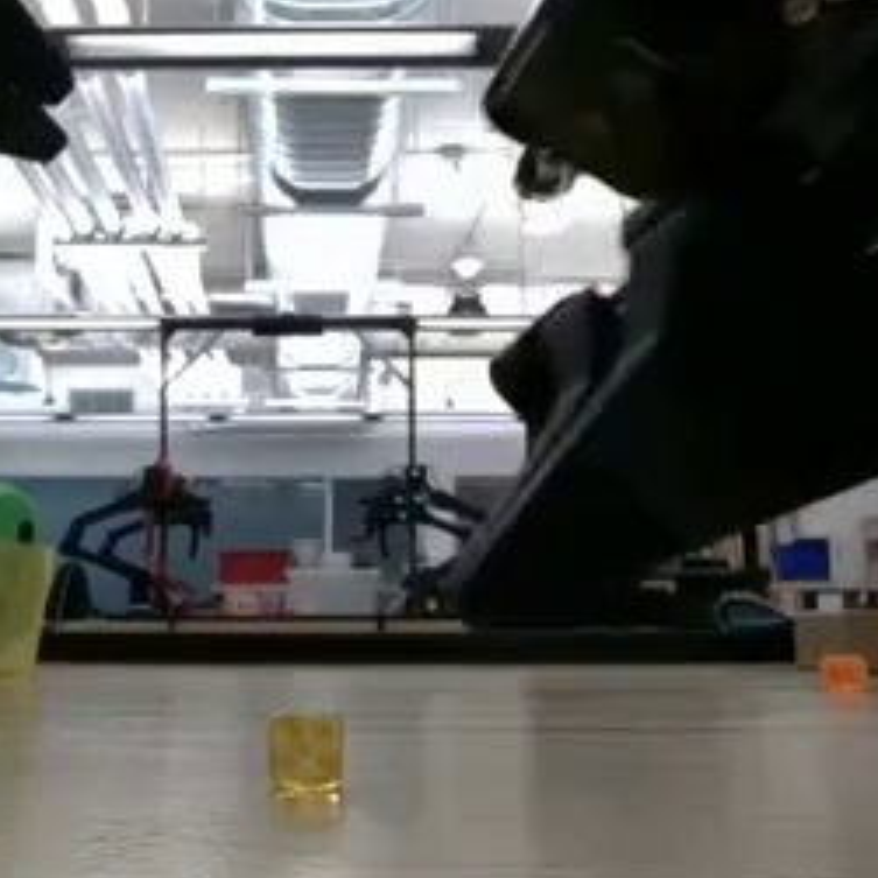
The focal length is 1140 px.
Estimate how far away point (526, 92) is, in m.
0.242
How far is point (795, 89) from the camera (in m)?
0.212
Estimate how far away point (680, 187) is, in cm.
24.5
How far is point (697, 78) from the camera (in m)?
0.215
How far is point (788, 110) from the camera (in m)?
0.206
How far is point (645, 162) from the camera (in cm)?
24.4
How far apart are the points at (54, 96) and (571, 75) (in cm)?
15.2
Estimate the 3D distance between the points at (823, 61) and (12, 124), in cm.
23.5
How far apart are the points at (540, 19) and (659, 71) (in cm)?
2.5
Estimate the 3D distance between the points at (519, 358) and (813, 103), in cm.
10.0
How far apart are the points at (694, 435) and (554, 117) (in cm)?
8.2
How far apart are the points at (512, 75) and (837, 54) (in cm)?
6.1
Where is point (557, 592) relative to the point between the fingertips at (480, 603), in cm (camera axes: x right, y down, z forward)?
1.2, -0.3, -0.7
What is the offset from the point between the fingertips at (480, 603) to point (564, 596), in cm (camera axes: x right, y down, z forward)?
1.4, -0.2, -0.7
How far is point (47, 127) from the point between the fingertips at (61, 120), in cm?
1.9
